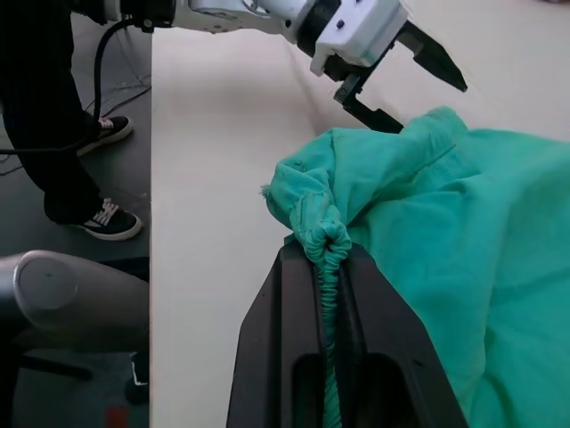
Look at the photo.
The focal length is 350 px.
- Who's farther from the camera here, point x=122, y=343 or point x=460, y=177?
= point x=122, y=343
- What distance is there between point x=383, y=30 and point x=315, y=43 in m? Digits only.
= 0.05
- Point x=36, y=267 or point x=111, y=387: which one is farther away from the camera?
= point x=111, y=387
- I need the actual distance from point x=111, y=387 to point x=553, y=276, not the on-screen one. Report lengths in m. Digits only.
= 0.97
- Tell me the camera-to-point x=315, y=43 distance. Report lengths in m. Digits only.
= 0.27
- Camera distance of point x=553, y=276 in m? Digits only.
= 0.14
